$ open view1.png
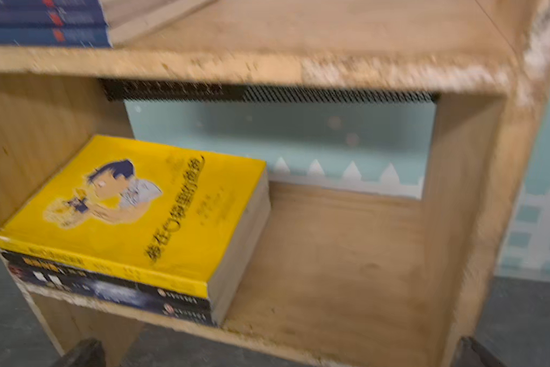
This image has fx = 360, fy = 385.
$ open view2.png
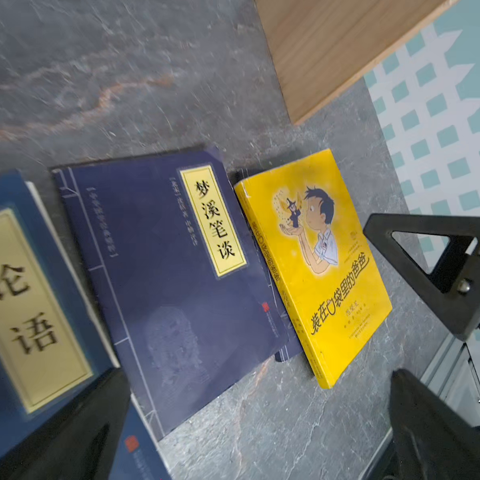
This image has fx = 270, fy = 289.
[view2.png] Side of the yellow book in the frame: right.
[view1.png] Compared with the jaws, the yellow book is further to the left in the image.
